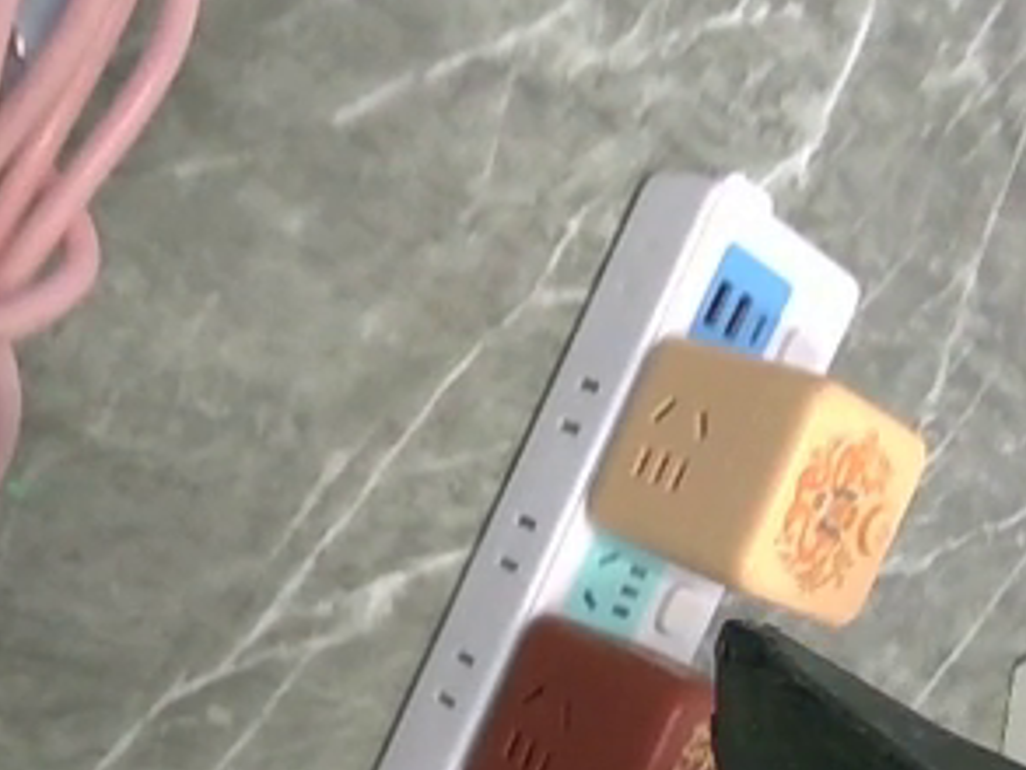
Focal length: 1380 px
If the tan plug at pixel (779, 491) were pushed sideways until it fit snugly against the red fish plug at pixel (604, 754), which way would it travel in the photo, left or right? left
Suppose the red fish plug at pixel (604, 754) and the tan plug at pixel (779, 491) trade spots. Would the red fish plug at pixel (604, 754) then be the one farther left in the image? no
